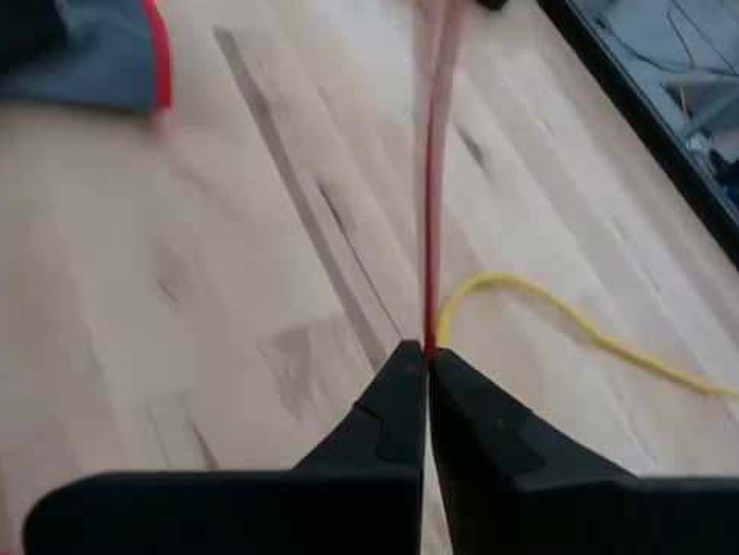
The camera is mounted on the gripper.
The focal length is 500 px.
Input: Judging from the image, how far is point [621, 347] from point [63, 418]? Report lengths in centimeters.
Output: Approximately 26.2 centimeters.
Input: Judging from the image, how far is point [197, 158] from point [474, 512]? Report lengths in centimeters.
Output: Approximately 18.5 centimeters.
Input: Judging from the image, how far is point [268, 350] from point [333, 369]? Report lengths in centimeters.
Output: Approximately 2.6 centimeters.
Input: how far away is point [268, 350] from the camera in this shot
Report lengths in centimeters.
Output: Maybe 18.2 centimeters.
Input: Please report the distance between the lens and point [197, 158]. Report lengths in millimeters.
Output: Close to 211 millimeters.
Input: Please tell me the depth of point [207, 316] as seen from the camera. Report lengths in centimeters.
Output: About 17.8 centimeters.
